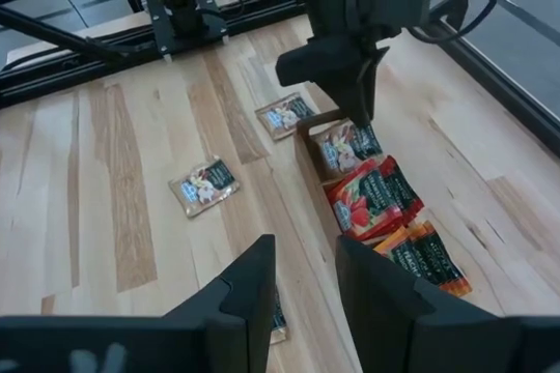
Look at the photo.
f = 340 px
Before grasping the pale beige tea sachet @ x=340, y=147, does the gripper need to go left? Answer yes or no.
no
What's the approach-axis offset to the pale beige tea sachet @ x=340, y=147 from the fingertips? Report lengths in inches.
11.0
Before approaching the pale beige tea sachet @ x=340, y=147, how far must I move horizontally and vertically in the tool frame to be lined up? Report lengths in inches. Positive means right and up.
(2.5, -1.4)
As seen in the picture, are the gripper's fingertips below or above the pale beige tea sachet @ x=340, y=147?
below
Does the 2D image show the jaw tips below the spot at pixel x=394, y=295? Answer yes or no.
no
